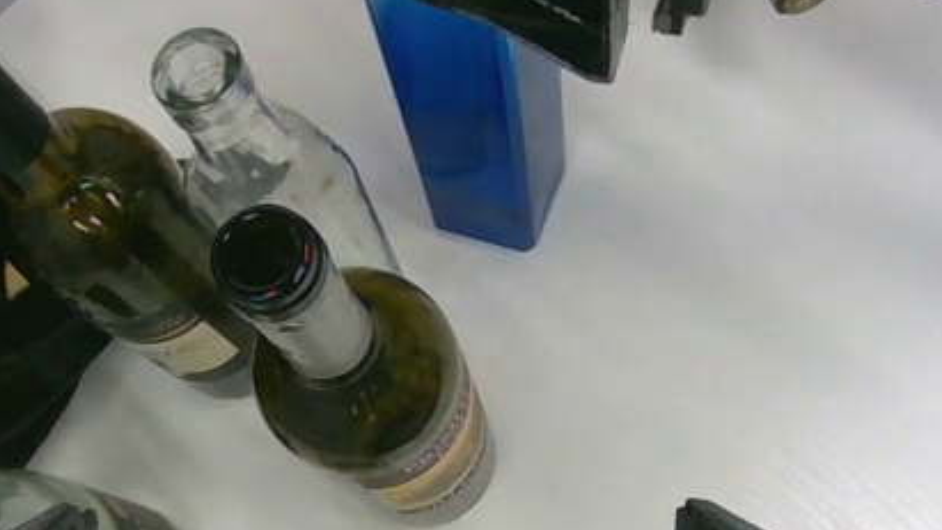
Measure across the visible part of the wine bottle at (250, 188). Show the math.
Physical span ≈ 5.5 cm
Endpoints: (214, 225), (313, 127)
Apparent span = √((313 − 214)² + (225 − 127)²) = 139 px
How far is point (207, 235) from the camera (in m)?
0.411
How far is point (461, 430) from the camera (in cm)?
37.3
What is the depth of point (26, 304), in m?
0.495
